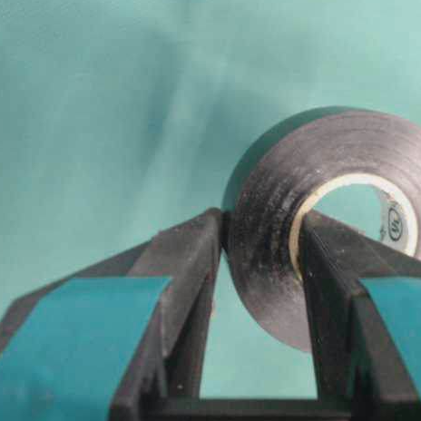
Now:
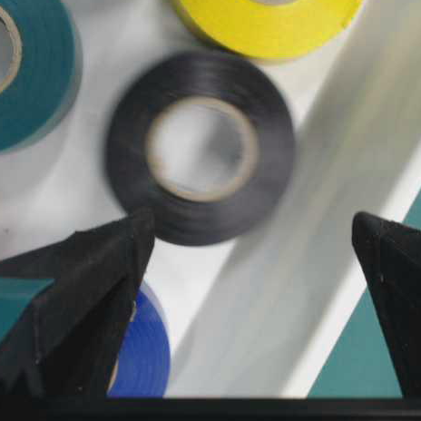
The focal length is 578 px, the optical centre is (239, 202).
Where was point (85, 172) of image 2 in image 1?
out of view
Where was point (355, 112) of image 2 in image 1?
out of view
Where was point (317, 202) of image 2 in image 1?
out of view
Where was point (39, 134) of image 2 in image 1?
out of view
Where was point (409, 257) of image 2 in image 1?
on the gripper
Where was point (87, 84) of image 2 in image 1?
out of view
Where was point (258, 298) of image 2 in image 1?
out of view
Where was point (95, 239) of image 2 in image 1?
on the gripper
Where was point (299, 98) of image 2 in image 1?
out of view
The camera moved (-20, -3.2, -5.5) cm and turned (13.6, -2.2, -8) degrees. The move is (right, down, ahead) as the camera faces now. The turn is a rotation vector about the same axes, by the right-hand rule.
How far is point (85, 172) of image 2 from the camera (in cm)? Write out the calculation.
In image 1: out of view, so can't triangulate
Depth ≈ 22.0 cm
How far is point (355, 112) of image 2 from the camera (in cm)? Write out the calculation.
In image 1: out of view, so can't triangulate
Depth ≈ 23.3 cm
